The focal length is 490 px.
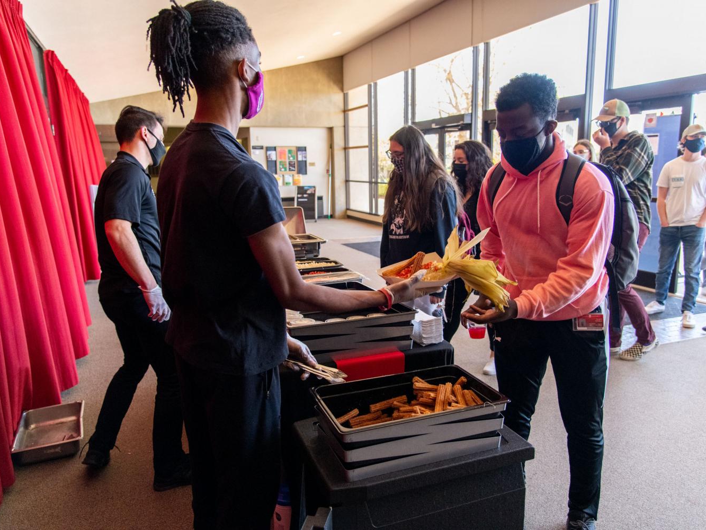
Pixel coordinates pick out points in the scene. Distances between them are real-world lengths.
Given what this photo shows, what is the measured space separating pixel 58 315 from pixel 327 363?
2.28m

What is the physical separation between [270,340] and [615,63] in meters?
6.12

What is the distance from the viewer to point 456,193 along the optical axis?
293 cm

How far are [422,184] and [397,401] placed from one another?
161cm

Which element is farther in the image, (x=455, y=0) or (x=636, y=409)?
(x=455, y=0)

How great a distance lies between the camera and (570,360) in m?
1.69

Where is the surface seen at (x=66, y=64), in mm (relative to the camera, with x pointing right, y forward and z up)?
(-3632, 6235, 2542)

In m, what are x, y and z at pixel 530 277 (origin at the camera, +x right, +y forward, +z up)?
(0.64, 1.74, -0.04)

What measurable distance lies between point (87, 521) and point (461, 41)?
8607mm

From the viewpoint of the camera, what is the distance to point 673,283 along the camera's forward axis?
545 cm

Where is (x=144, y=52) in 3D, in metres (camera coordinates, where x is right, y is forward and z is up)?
(-2.75, 6.47, 2.80)

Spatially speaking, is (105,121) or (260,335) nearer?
(260,335)

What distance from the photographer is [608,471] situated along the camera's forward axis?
236 cm

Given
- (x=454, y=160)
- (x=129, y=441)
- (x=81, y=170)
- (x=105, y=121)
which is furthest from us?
(x=105, y=121)

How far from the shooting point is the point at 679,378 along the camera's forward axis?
336 cm

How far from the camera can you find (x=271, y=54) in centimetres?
1082

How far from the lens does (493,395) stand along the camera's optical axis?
4.63ft

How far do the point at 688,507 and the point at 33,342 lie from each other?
3.45 meters

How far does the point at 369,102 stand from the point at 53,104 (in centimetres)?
823

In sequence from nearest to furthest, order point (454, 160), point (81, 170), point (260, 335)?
point (260, 335), point (454, 160), point (81, 170)

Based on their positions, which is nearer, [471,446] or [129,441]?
[471,446]

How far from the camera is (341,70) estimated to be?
13.7 metres

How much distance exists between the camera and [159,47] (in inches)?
47.6
